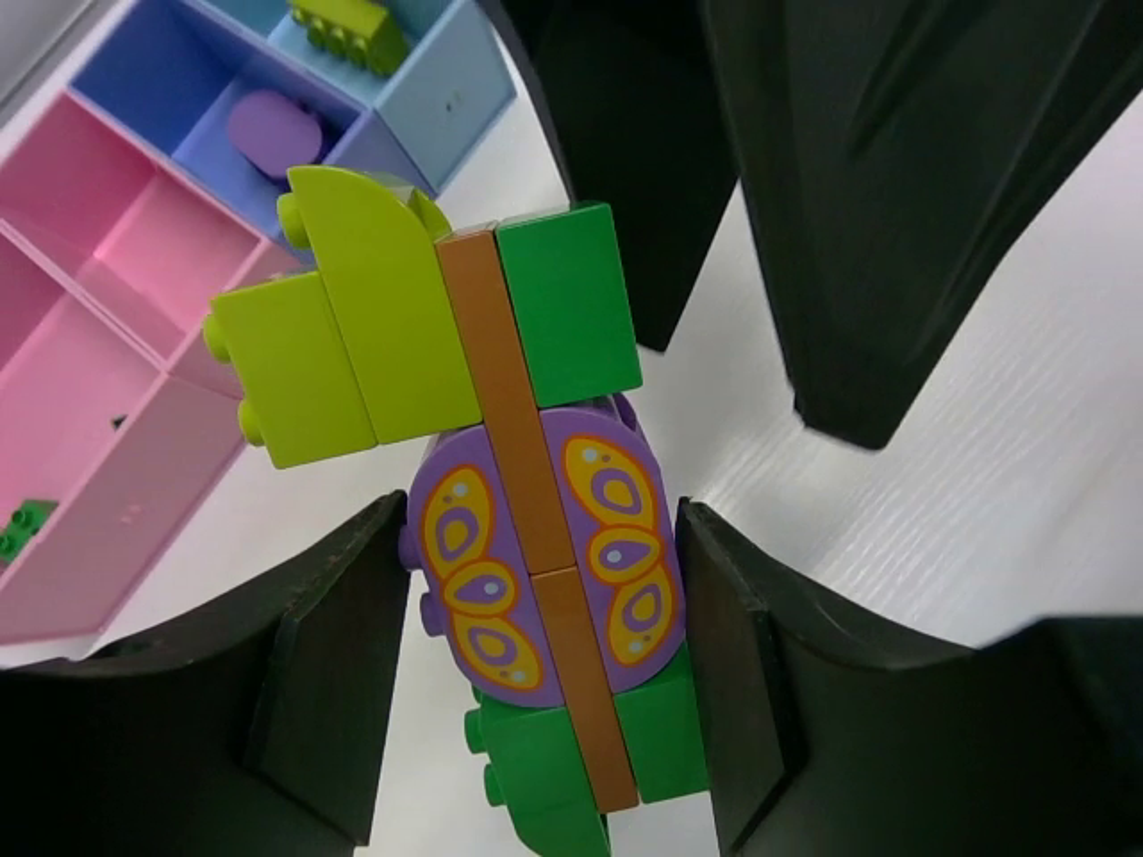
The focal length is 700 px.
Would the yellow-green lego at (272, 329) sit on the left once the photo is rotated through 180 degrees? -> No.
To keep the green brick at (561, 263) from colliding with the yellow-green lego at (272, 329), which sideways direction in the image should it not be moved, left or right? -> Left.
